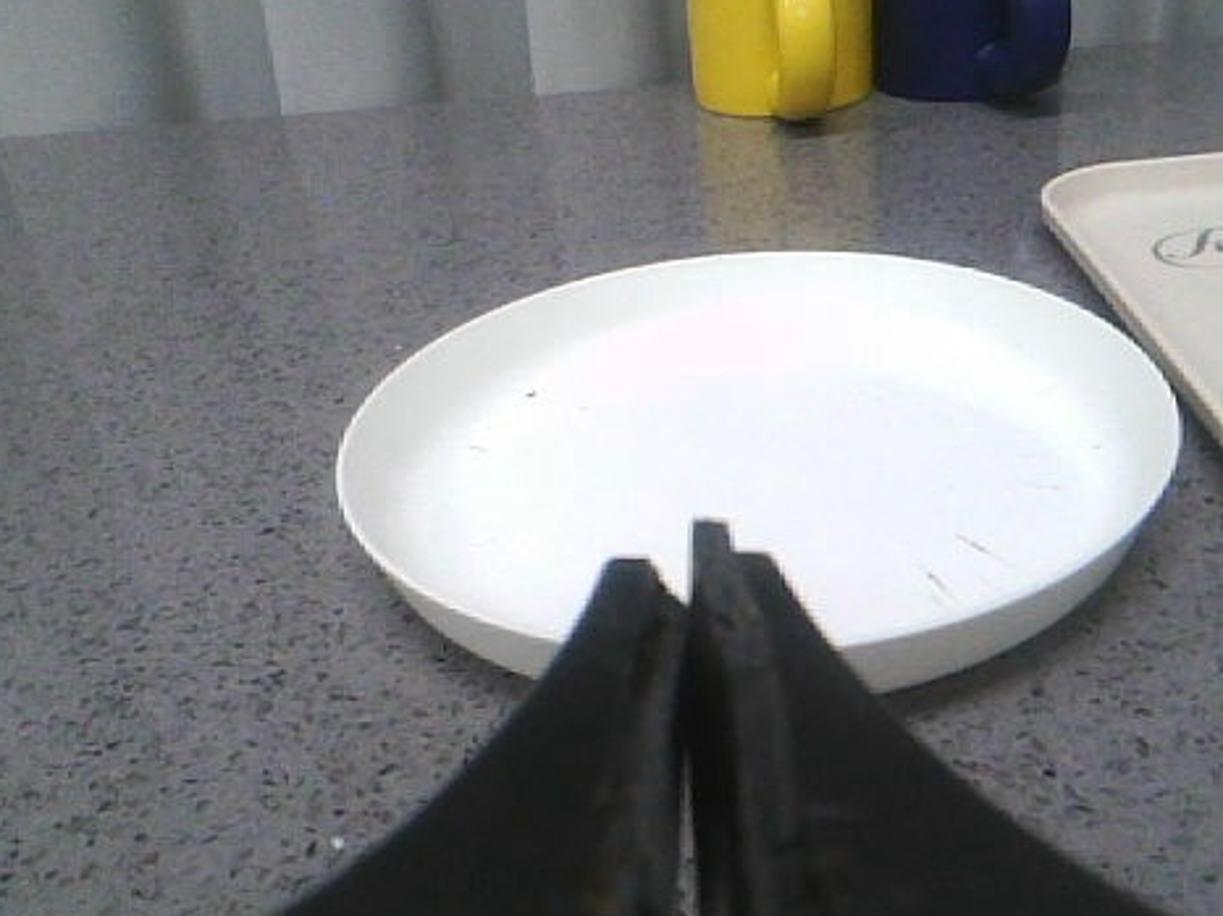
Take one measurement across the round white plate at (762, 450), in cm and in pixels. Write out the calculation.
Real size ≈ 17.5 cm
Edges: (340, 448), (1168, 485)
Size in the image = sqrt((1168 - 340)^2 + (485 - 448)^2) = 829 px
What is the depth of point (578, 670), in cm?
9.4
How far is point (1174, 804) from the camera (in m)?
0.199
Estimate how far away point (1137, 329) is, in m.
0.336
